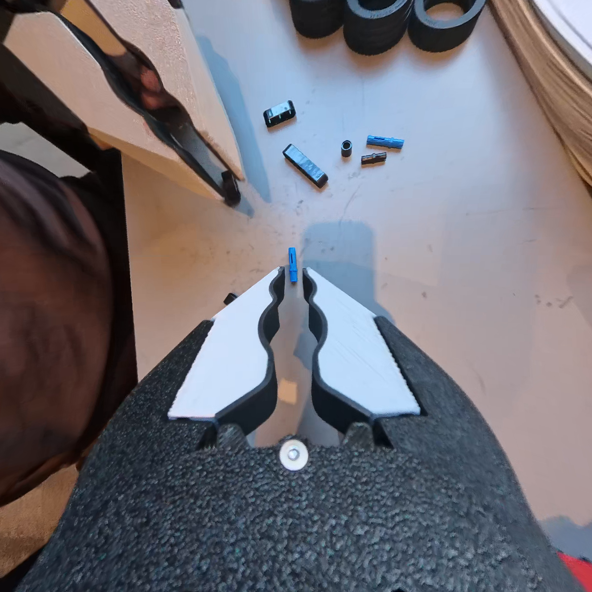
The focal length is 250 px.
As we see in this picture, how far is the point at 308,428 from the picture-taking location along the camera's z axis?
16.1 cm

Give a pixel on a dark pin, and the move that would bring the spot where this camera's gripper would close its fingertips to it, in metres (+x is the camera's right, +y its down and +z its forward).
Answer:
(373, 158), offset (0.052, -0.077, 0.012)

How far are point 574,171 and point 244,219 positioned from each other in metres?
0.206

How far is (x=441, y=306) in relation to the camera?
0.153 meters

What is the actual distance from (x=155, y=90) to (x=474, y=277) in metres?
0.227

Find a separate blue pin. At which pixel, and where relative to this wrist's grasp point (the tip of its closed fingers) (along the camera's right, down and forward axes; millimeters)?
(385, 141), offset (60, -88, 12)

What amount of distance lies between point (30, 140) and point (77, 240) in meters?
1.104

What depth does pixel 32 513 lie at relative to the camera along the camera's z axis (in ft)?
3.176

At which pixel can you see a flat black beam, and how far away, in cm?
[305,165], 17.1 cm

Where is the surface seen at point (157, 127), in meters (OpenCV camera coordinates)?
(-0.065, -0.079, 0.117)

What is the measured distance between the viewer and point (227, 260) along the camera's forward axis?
0.604 feet

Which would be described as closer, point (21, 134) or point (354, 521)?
point (354, 521)

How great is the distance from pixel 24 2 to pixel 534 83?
262mm

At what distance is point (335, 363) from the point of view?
7.7 cm

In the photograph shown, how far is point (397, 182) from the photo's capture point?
165mm

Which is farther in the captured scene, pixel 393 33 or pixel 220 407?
pixel 393 33

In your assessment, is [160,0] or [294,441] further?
[160,0]

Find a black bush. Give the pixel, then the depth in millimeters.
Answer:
(346,148), 172 millimeters

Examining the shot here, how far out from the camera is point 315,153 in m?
0.179

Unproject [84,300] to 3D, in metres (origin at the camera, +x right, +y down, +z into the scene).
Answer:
(-0.193, 0.004, 0.227)

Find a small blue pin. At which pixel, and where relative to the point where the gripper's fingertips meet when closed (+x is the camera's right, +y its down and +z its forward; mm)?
(292,264), offset (-2, -7, 16)

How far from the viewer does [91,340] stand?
228 mm
